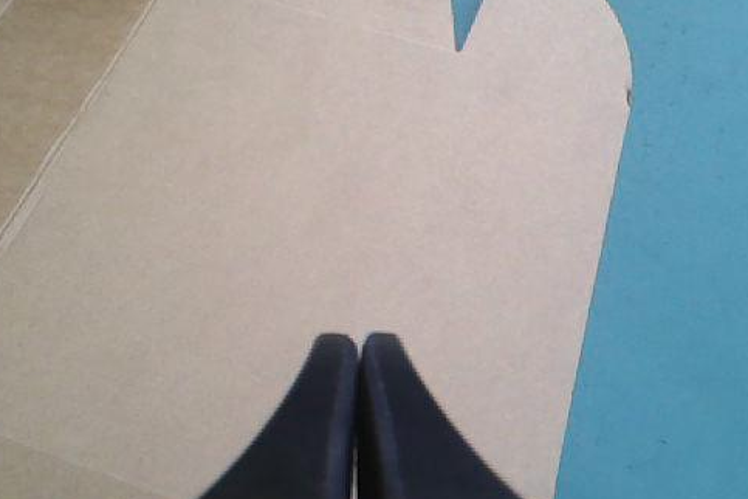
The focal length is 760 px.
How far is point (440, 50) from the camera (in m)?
0.453
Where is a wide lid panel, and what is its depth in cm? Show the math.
Location: (288, 161)
Edge pixels: (53, 163), (594, 269)
Span in pixels = sqrt((594 - 53)**2 + (269 - 163)**2) = 551 px
Physical span ~ 28.2 cm
Depth = focal length * physical span / span in pixels = 760 * 28.2 / 551 = 38.9 cm
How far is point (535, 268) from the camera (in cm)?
37.5
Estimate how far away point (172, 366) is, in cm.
34.4
